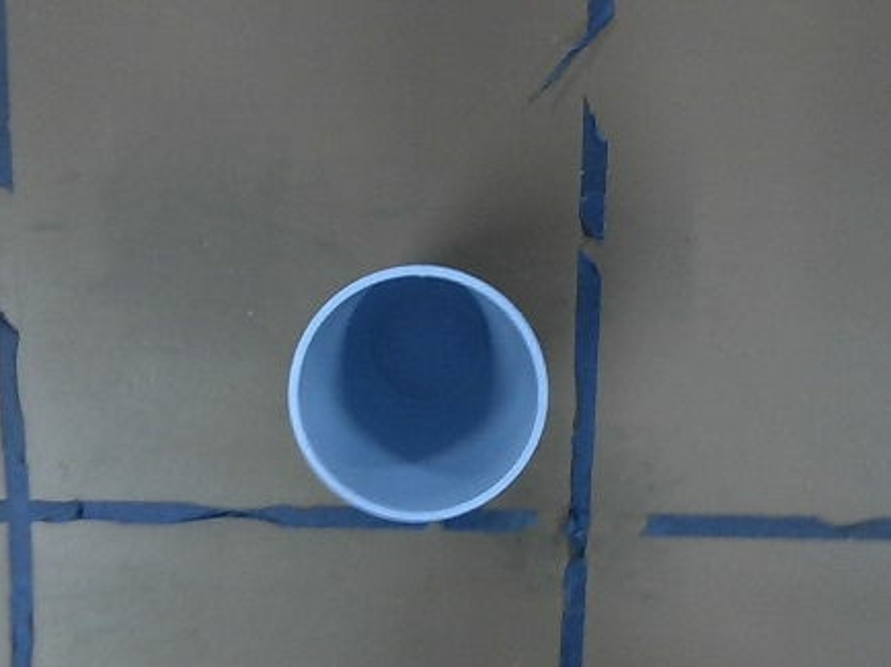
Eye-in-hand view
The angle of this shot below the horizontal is 82°.
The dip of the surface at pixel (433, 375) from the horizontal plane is 1°.
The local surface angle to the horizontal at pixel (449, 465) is 87°.
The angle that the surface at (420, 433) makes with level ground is 83°.
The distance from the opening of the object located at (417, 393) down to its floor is 4 inches.
